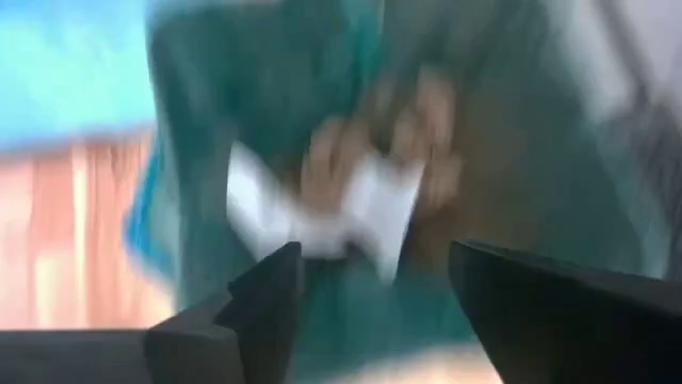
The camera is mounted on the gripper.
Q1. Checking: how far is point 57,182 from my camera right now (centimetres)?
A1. Somewhere near 38.5 centimetres.

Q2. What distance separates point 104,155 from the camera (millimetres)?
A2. 392 millimetres from the camera.

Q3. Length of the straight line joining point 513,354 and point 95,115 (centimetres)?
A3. Estimated: 46.4 centimetres.

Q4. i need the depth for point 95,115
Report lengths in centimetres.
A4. It's roughly 38.8 centimetres from the lens.

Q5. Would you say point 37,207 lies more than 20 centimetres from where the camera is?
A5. yes

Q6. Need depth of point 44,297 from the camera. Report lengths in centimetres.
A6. 35.9 centimetres from the camera.

